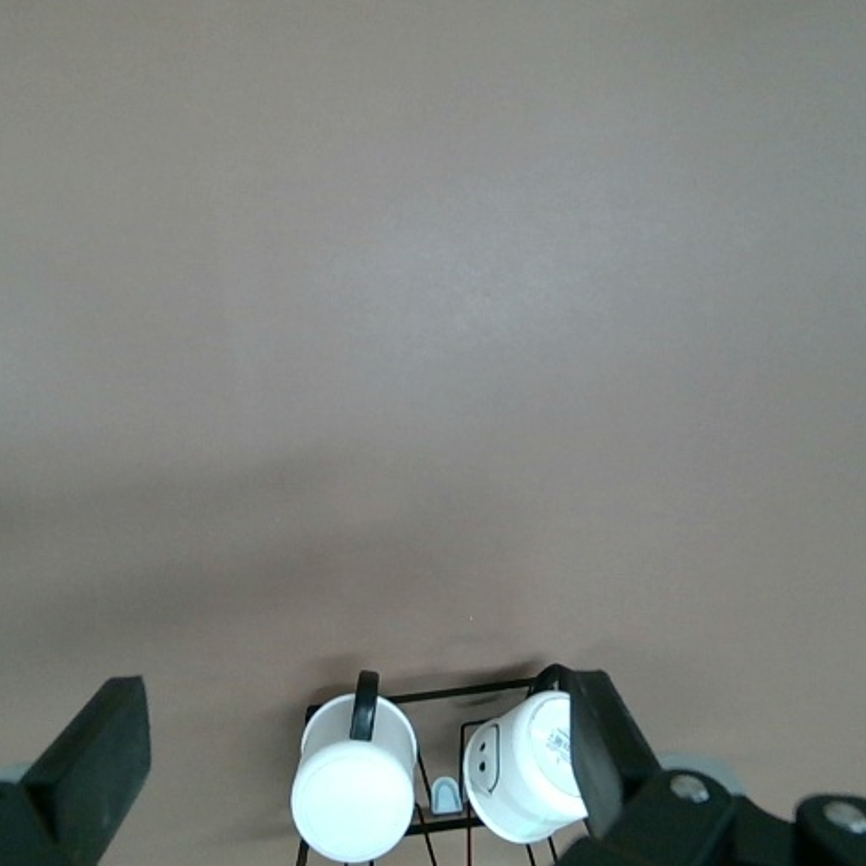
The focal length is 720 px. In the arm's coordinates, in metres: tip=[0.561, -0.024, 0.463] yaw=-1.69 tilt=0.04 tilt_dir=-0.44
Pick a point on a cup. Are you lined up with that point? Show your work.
Cup: at (356, 774)
Where the gripper would land: (384, 452)
Error right in the picture ≈ -0.022 m
Error up in the picture ≈ -0.209 m
Picture right, in the arm's axes = (cos(yaw), sin(yaw)) = (cos(-1.69), sin(-1.69)) = (-0.119, -0.993)
Picture up, in the arm's axes = (-sin(yaw), cos(yaw)) = (0.993, -0.119)
Move = error right * picture right + error up * picture up = -0.022 * (-0.119, -0.993) + (-0.209) * (0.993, -0.119) = (-0.205, 0.047) m
Target = tip + move = (0.561, -0.024) + (-0.205, 0.047) = (0.356, 0.023) m
Length of the move = sqrt((-0.205)^2 + 0.047^2) = 0.210 m
Lined up (within 0.02 m)? 0.210 >= 0.02, so no
